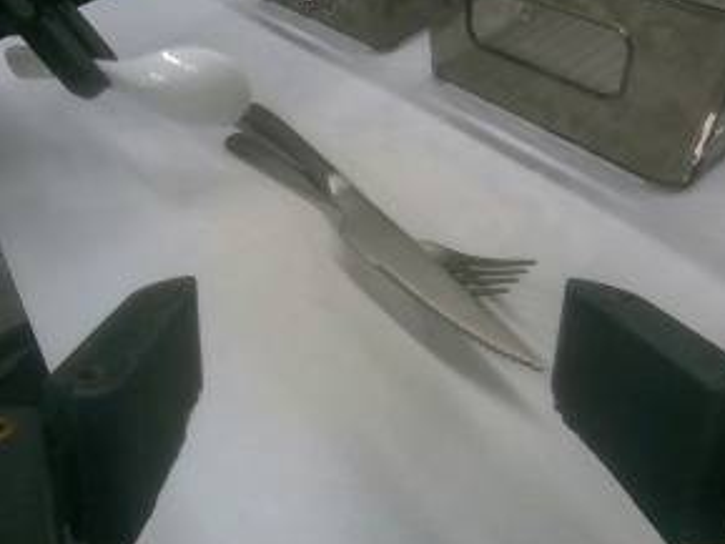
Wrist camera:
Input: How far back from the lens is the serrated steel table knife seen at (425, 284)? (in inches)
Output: Around 7.9in.
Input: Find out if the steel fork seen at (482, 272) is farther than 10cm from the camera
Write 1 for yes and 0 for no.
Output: 1
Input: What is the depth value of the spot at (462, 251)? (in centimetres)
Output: Depth: 23.0cm.
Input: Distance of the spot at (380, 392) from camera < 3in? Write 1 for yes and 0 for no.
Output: 0
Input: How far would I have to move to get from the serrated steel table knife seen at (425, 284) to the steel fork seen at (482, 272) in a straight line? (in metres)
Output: About 0.033m apart.
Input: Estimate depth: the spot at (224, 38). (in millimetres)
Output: Its depth is about 379mm.
